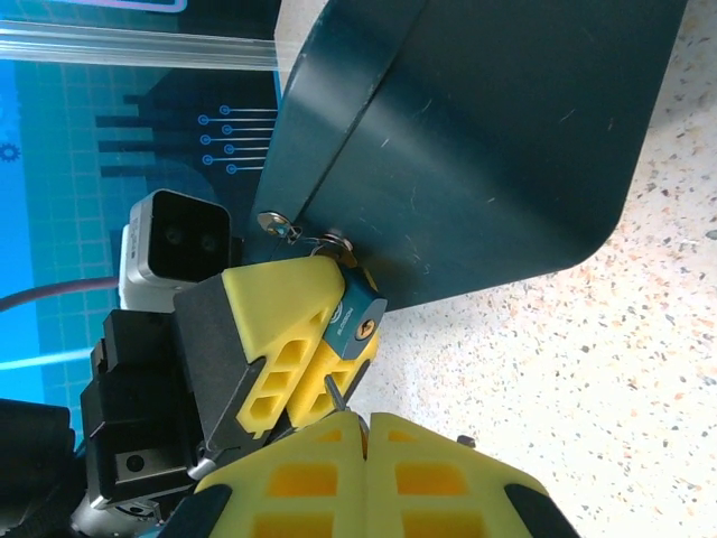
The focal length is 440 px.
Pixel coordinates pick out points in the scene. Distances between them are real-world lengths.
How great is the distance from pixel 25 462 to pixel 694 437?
10.10 inches

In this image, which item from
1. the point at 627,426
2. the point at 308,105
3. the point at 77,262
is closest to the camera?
the point at 308,105

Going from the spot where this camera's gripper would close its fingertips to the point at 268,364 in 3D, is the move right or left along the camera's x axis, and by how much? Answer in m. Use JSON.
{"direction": "left", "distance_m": 0.030}

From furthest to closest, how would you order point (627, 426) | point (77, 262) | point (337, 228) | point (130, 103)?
point (130, 103) → point (77, 262) → point (627, 426) → point (337, 228)

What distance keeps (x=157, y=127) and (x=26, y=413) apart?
0.67 metres

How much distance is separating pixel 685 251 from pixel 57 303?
0.79 m

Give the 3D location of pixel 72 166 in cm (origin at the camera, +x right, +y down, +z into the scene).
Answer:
(-46.5, -17.3, 70.1)

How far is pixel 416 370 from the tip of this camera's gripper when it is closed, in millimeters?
267

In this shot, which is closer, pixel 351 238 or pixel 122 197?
pixel 351 238

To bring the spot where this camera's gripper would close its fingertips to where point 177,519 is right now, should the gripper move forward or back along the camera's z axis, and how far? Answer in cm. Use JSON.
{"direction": "back", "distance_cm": 3.6}

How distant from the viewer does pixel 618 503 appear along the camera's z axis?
0.18m

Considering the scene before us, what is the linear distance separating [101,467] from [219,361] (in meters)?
0.05

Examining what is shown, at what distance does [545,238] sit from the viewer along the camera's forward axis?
0.360ft

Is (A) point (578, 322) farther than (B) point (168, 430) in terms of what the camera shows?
Yes

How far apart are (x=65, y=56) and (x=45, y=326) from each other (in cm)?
43.4

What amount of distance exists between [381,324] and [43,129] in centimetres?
65.7

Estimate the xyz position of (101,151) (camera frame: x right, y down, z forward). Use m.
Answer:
(-0.427, -0.201, 0.717)

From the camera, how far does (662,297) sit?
0.508 ft

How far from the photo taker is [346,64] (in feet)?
0.31

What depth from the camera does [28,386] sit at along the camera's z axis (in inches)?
25.61

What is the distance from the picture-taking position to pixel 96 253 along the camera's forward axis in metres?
0.70

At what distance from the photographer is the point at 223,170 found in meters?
0.78

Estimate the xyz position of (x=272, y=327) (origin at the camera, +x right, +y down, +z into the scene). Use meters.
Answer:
(-0.027, 0.017, 0.136)

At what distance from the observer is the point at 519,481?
0.210ft

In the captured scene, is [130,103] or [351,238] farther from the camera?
[130,103]

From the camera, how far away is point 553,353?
209mm

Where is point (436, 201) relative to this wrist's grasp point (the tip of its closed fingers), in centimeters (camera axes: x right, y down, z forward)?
(1.8, -5.3, 2.1)
